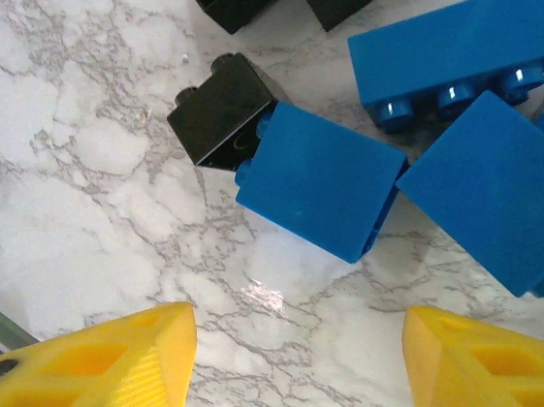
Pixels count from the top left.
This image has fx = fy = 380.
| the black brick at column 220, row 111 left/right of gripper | Left. |
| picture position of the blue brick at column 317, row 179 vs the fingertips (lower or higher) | Higher. |
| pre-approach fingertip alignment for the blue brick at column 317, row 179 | Right 0 in and up 1 in. |
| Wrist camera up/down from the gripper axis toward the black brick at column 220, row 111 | Up. |
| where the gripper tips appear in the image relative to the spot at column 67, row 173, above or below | Below. |
